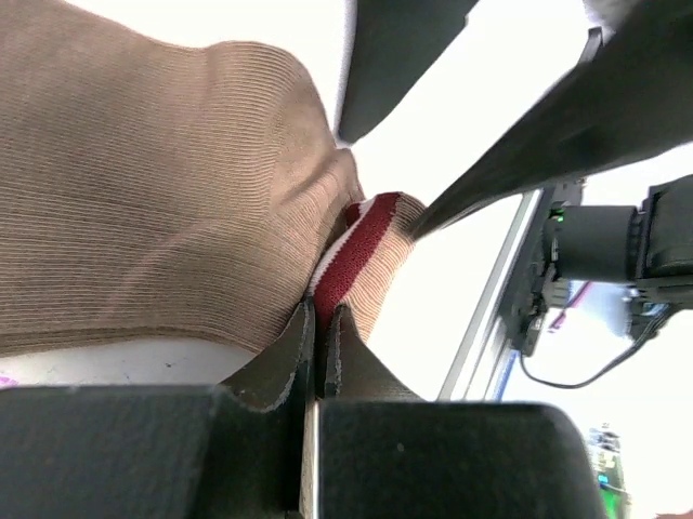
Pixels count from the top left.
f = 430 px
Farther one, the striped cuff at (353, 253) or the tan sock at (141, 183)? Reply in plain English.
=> The farther one is the striped cuff.
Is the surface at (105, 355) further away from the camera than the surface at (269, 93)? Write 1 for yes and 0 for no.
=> 0
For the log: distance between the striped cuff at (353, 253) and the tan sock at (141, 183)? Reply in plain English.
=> They're about 6.9 centimeters apart.
